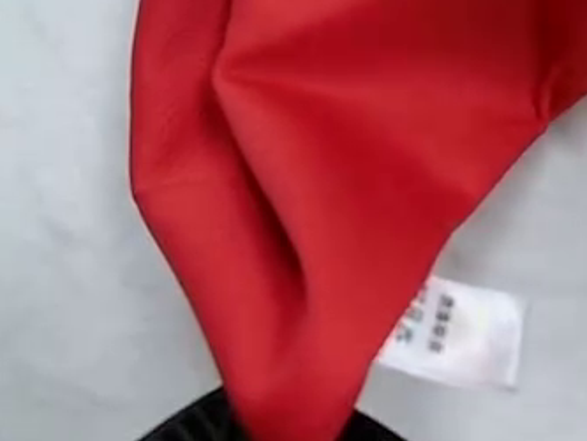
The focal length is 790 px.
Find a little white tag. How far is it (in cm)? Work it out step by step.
Pixel: (453, 332)
Edges: (442, 384), (466, 284)
Size in pixels = √((466 − 442)² + (384 − 284)²) = 103 px
Actual size ≈ 2.0 cm
Depth = focal length × actual size / size in pixels = 790 × 2.0 / 103 = 15.3 cm
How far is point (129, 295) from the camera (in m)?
0.178
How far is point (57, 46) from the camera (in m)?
0.180
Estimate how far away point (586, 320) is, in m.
0.149
